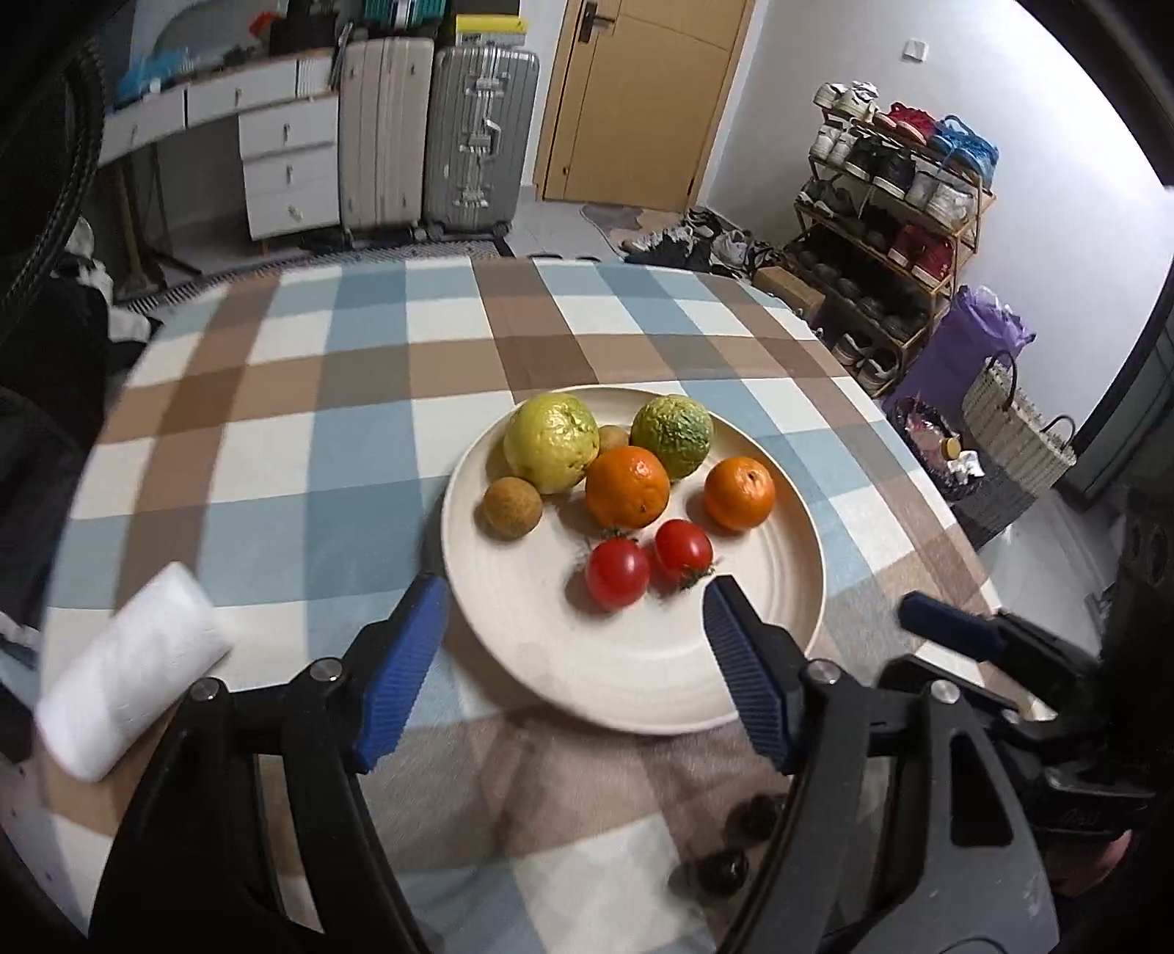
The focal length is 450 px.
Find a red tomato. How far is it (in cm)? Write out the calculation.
Location: (617, 564)
Endpoints: (600, 544), (633, 602)
Span in the image = √((633 − 600)² + (602 − 544)²) = 67 px
Actual span ≈ 2.9 cm
Distance from the camera = focal length × actual span / span in the image = 450 × 2.9 / 67 = 19.5 cm
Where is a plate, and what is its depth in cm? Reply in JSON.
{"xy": [637, 667], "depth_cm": 18.6}
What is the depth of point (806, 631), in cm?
18.7
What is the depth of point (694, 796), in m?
0.149
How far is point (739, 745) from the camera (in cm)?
16.7
